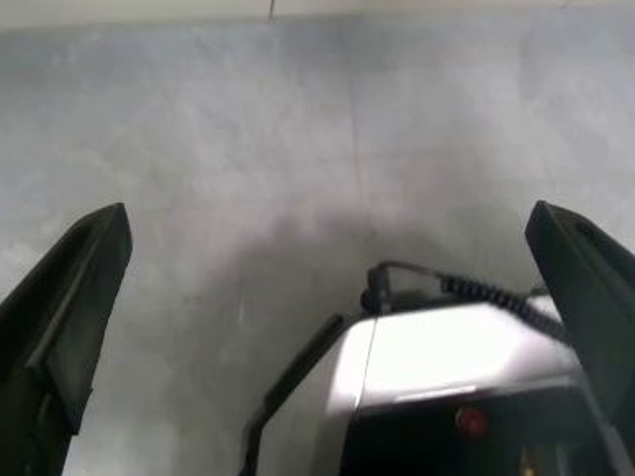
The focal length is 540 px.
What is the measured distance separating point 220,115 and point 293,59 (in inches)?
5.57

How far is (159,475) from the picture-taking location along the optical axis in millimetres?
753

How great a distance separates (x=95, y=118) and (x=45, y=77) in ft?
0.30

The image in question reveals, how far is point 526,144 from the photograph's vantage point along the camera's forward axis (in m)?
0.86

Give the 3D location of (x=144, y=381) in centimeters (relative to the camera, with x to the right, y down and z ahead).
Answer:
(-25.0, 20.8, 75.5)

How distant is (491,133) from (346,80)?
0.25 meters

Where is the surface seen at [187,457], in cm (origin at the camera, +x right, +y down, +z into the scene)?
(-19.0, 32.0, 76.1)

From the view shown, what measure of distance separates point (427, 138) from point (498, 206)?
155 mm

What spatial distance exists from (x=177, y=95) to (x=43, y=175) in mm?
225

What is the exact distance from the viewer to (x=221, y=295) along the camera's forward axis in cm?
77.8

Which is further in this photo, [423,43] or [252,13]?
[423,43]

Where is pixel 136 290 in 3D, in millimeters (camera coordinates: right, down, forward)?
(-262, 76, 759)

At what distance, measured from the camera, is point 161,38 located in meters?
0.78

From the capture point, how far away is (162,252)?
0.77 metres

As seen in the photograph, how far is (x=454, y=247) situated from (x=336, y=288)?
19.6 cm

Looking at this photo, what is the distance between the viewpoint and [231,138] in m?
0.79

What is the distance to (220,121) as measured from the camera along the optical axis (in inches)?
31.08

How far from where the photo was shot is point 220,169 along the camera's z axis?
0.79 meters

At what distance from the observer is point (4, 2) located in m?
0.57

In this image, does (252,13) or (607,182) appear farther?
(607,182)
